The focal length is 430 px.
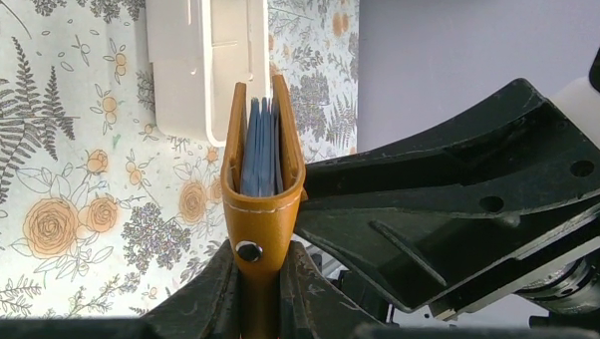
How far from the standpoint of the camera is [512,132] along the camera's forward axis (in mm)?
192

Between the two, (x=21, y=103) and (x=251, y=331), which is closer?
(x=251, y=331)

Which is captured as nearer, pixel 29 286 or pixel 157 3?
pixel 29 286

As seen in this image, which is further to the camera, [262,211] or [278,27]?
[278,27]

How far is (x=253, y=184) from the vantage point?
0.108 meters

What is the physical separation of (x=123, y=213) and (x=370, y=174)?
0.720 ft

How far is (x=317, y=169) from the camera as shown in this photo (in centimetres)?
18.5

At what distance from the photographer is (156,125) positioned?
0.357 m

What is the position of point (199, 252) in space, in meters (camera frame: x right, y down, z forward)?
(-0.100, 0.082, 0.414)

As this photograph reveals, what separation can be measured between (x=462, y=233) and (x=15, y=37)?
270 mm

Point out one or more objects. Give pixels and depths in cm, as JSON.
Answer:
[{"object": "white tray", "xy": [201, 47], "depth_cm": 31.5}]

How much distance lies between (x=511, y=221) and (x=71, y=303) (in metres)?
0.279

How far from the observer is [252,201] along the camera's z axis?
97 mm

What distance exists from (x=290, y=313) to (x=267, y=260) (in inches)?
1.07

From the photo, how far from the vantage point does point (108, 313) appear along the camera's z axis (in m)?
0.316

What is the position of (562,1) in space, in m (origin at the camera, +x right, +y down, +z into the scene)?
(0.404, -0.259, 0.705)

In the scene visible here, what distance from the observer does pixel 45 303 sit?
0.267 meters

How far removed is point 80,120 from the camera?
11.43 inches
